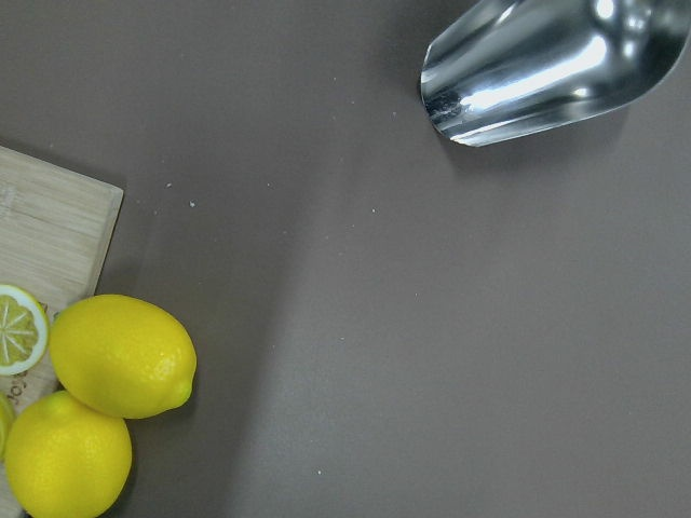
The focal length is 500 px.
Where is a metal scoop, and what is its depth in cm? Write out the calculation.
Pixel: (522, 67)
Endpoints: (421, 72), (667, 72)
Size in pixels = 667 − 421 = 246 px
Real size ≈ 13.7 cm
Distance from the camera = focal length × real size / size in pixels = 500 × 13.7 / 246 = 27.8 cm
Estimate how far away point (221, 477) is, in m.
0.340
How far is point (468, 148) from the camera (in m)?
0.321
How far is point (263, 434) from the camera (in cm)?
33.7
